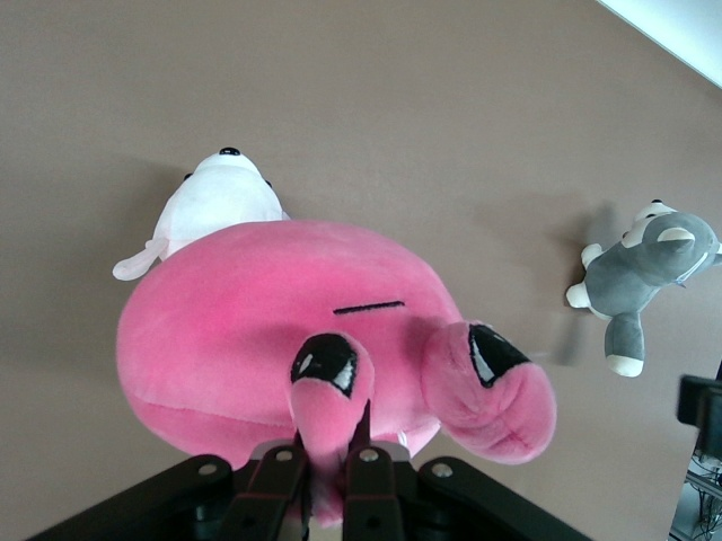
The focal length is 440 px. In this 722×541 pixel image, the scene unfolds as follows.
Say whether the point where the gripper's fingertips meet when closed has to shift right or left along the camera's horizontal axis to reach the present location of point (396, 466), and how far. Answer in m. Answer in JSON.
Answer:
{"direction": "right", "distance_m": 0.019}

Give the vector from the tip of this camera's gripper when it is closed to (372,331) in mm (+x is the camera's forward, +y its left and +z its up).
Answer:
(14, -14, 39)

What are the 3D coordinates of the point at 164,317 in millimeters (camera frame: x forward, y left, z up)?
(170, 78, -16)

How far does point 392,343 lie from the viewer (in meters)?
0.179

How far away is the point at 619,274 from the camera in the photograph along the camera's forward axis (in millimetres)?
648

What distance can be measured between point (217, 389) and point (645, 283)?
66.1 cm

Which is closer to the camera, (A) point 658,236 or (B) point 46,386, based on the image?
(B) point 46,386

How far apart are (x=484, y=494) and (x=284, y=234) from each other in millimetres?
131

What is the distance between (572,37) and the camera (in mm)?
641

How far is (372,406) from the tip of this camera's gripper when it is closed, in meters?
0.019

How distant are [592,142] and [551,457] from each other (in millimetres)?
539

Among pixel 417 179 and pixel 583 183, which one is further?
pixel 583 183

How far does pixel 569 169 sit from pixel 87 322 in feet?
2.229

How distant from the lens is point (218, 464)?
0.113 metres

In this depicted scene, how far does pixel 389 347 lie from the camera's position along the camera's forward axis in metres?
0.178

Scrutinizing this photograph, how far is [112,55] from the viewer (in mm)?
413

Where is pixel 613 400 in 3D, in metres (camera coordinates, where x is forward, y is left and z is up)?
(0.817, -0.468, -0.236)

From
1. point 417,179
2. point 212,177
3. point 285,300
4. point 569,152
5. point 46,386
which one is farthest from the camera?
point 569,152

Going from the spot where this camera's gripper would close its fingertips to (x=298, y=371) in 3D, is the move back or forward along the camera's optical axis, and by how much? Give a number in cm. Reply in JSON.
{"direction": "back", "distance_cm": 2.6}

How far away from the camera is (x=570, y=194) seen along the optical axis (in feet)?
2.253

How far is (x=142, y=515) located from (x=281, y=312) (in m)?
0.090

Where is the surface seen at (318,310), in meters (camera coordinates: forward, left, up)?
(0.178, 0.019, -0.014)

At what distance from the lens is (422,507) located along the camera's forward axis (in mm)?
107

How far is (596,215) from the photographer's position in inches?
28.31

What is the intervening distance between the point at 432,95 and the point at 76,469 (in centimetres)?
59.6

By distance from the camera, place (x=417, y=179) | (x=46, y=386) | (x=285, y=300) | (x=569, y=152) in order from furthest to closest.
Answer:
(x=569, y=152) → (x=417, y=179) → (x=46, y=386) → (x=285, y=300)
